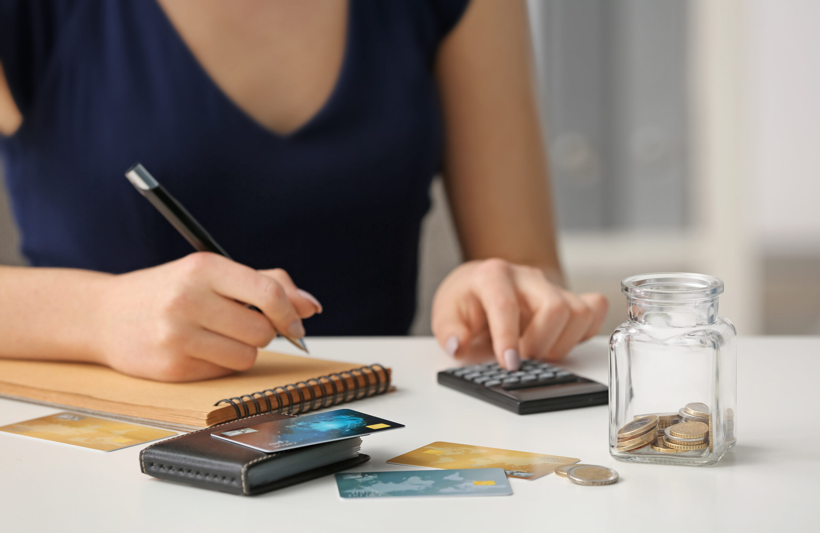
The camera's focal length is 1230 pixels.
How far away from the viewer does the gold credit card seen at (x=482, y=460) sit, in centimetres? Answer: Roughly 60.7 cm.
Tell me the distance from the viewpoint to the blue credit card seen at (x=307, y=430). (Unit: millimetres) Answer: Estimated at 591 mm.
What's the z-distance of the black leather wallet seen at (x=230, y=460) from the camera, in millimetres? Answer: 565 mm from the camera.
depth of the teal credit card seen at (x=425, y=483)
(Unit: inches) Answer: Close to 22.6 in.
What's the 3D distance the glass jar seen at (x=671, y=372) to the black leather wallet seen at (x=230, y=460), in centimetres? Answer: Around 21.7 cm.
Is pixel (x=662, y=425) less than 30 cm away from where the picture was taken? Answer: no
